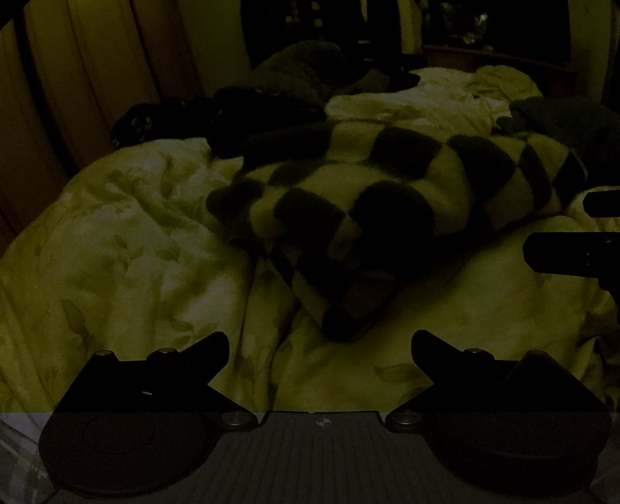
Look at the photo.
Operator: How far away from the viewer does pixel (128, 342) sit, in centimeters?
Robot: 24.0 centimeters
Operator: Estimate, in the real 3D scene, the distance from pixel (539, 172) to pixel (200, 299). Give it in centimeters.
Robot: 35.8 centimeters
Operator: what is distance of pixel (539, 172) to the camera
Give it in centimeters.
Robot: 20.7 centimeters
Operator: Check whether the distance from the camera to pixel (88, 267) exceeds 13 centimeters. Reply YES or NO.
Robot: YES
